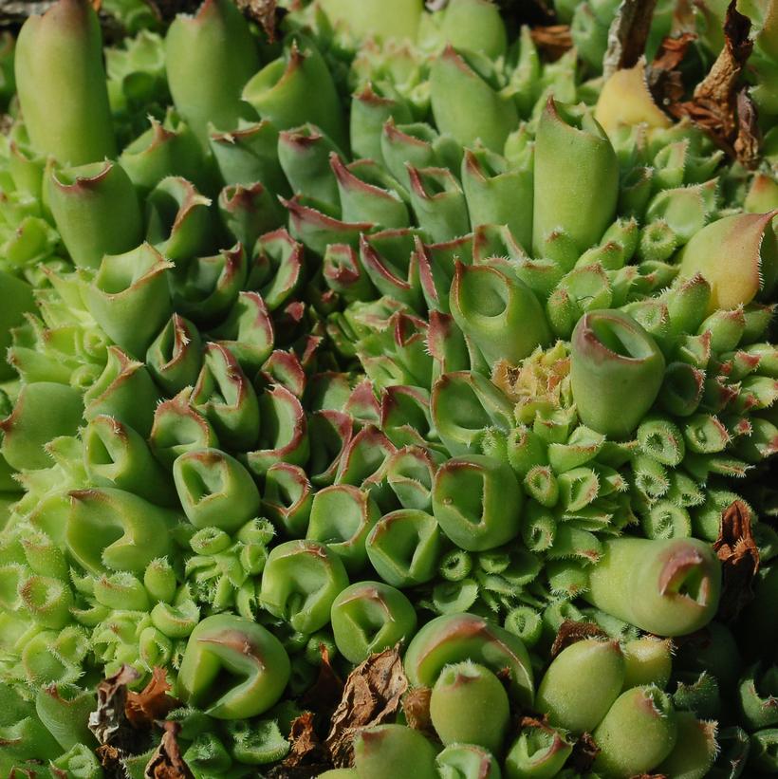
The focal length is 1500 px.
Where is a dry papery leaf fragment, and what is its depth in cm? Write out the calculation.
Location: (736, 559)
Opposite edges: (732, 619), (738, 500)
Size in pixels = sqrt((738 - 732)^2 + (619 - 500)^2) = 119 px
True size: about 2.0 cm
Distance = focal length * true size / size in pixels = 1500 * 2.0 / 119 = 25.2 cm
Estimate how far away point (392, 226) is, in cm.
28.6
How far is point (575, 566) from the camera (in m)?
0.25
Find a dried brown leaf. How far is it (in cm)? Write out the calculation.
Location: (366, 702)
Opposite edges: (332, 761), (398, 648)
Size in pixels = sqrt((398 - 332)^2 + (761 - 648)^2) = 131 px
True size: about 2.1 cm
Distance = focal length * true size / size in pixels = 1500 * 2.1 / 131 = 24.0 cm
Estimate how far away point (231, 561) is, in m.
0.25
